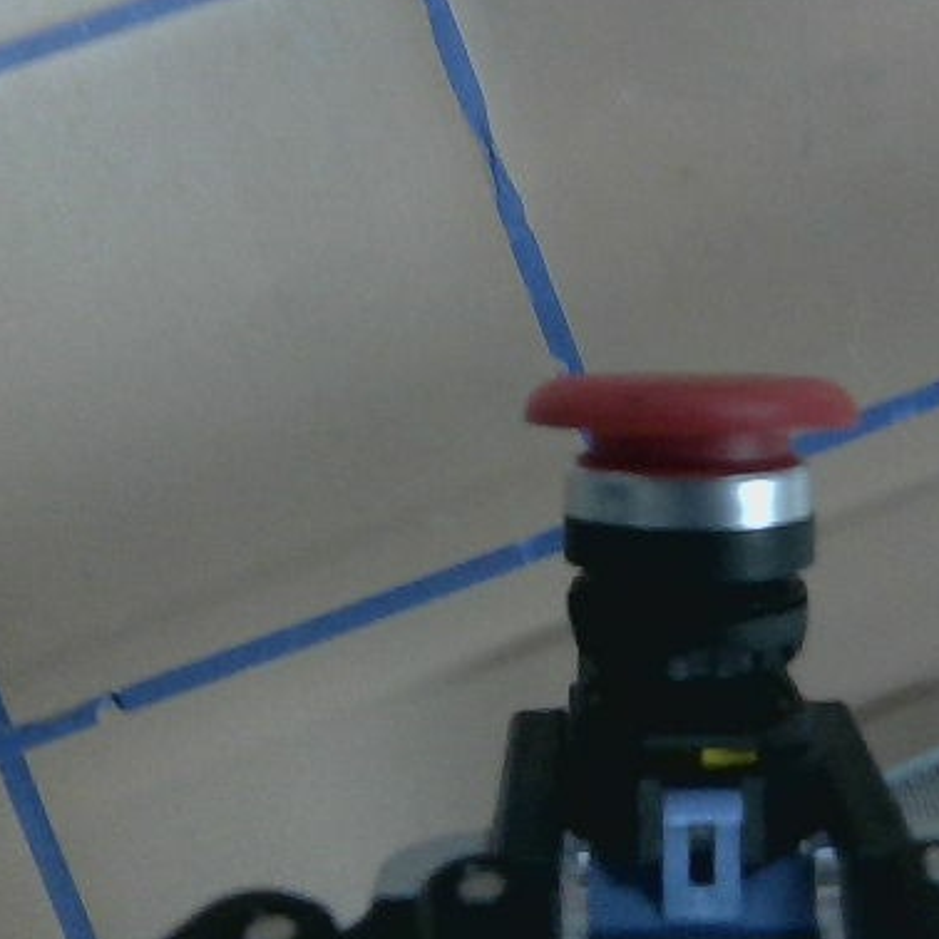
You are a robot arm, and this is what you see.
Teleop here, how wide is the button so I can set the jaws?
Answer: The button: about 12 mm.
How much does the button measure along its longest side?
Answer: Around 39 mm, longest side.
